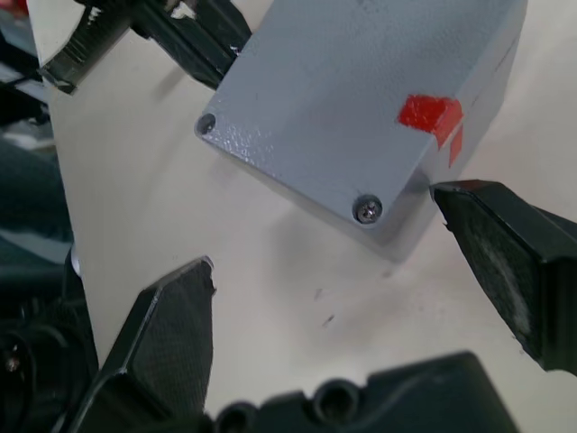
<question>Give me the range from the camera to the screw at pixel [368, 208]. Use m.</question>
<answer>about 0.087m</answer>
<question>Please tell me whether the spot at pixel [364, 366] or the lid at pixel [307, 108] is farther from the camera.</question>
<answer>the spot at pixel [364, 366]</answer>
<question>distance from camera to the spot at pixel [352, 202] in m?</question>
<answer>about 0.089m</answer>
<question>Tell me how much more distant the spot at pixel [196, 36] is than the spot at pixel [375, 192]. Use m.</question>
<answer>about 0.044m</answer>
